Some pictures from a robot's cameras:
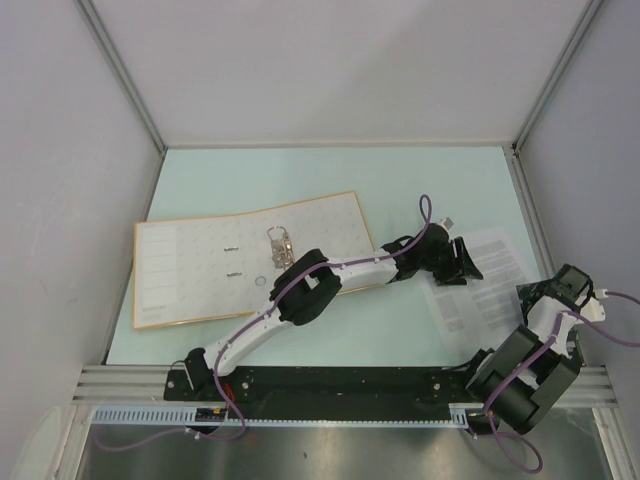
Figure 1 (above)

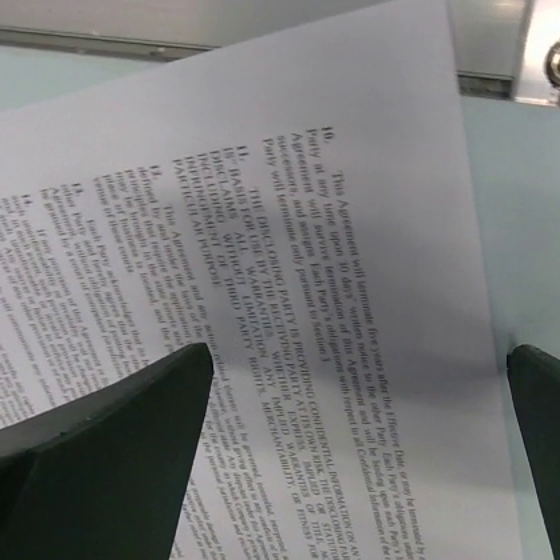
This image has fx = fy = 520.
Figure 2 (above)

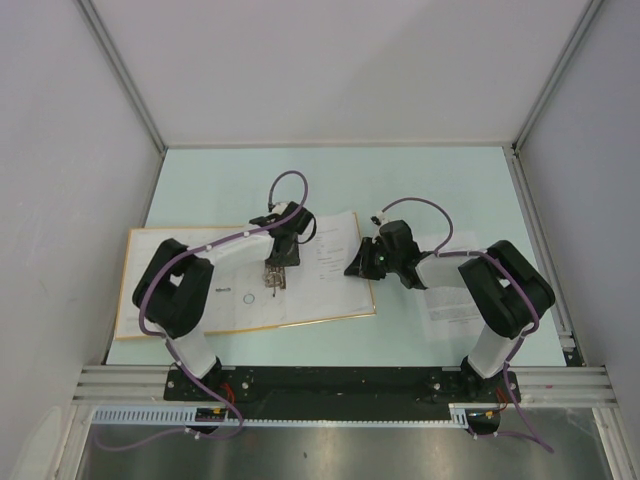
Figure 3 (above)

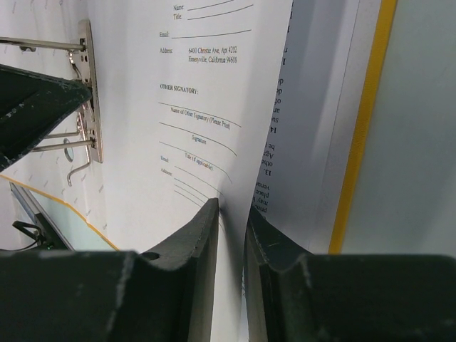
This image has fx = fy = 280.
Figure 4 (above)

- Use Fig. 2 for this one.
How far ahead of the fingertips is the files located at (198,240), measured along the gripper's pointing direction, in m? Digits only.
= 0.035
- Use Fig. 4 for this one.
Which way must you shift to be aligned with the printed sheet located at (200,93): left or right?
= left
